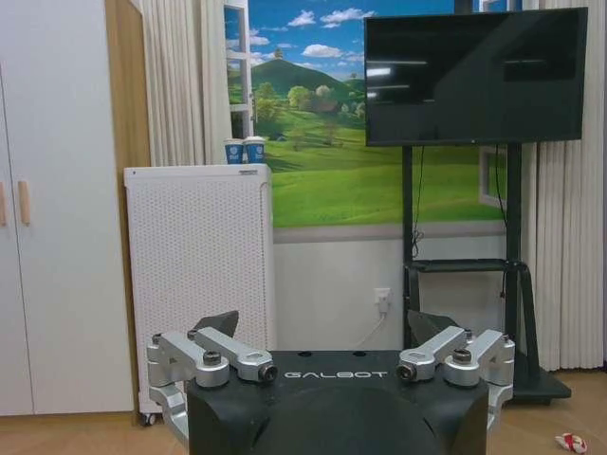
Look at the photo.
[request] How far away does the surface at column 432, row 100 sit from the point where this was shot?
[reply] 1.677 meters.
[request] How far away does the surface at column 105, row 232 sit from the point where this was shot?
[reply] 1.466 meters.
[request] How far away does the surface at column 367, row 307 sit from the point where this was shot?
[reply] 2.022 meters.
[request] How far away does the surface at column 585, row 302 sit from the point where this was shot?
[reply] 1.868 meters.
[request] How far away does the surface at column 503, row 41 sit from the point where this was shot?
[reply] 1.639 meters.
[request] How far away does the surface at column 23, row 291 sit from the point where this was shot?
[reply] 1.478 meters.
